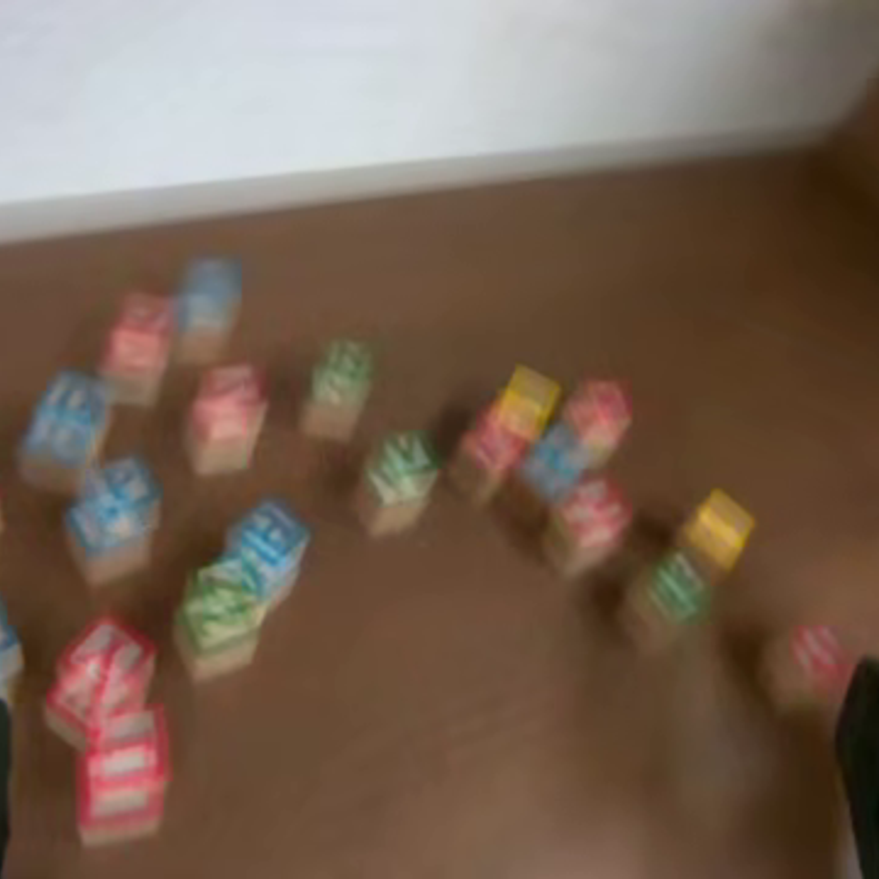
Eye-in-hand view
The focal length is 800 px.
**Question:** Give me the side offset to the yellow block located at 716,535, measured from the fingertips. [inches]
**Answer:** Right: 7.6 inches.

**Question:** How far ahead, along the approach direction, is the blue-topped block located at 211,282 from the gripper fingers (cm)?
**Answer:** About 41.5 centimetres.

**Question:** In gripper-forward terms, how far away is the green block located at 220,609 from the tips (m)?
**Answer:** About 0.226 metres.

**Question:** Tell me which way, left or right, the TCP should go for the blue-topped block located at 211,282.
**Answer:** Left.

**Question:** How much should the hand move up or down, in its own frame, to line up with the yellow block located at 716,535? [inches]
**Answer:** Down: 7.5 inches.

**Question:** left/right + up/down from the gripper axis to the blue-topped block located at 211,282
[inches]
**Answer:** Left: 4.6 inches, down: 2.2 inches.

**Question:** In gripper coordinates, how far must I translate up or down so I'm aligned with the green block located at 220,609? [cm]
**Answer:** Down: 16.1 centimetres.

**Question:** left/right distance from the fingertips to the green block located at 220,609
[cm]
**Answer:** Left: 8.2 centimetres.

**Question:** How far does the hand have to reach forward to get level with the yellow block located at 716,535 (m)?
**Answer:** About 0.334 metres.

